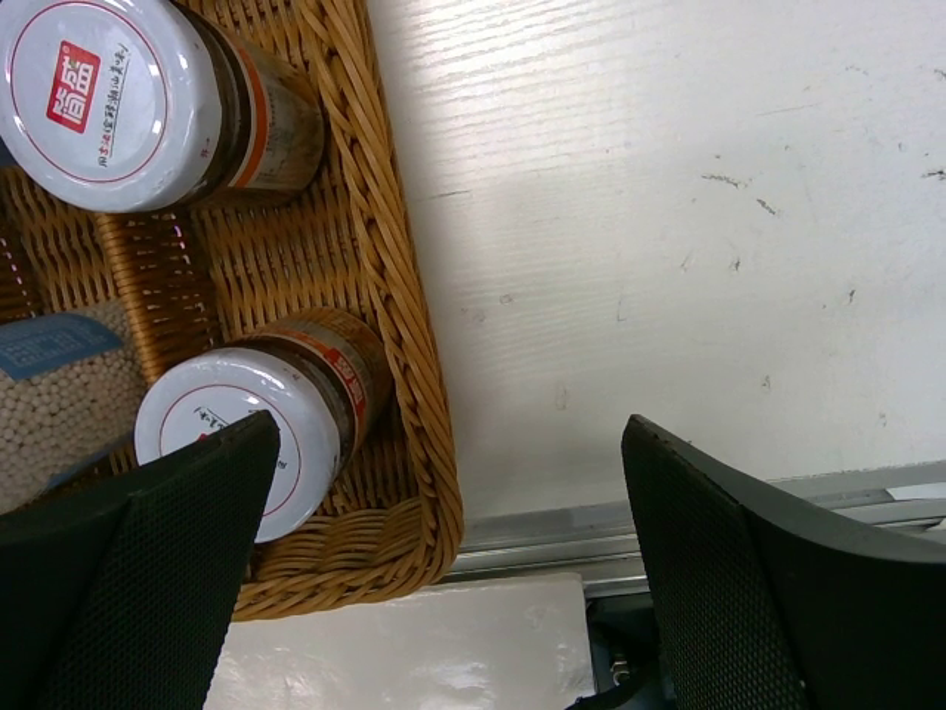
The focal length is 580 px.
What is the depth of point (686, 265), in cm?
24.9
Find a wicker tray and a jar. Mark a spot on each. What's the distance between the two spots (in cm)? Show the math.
Wicker tray: at (198, 277), depth ~ 25.5 cm
Jar: at (314, 369), depth ~ 18.5 cm
Offset in the image plane ~ 8.1 cm
Depth offset = 25.5 - 18.5 = 7.0 cm
Total distance = sqrt(offset in the image plane**2 + depth offset**2) = sqrt(8.1**2 + 7.0**2) = 10.7 cm
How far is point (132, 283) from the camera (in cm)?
21.1
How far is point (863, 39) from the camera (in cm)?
22.1
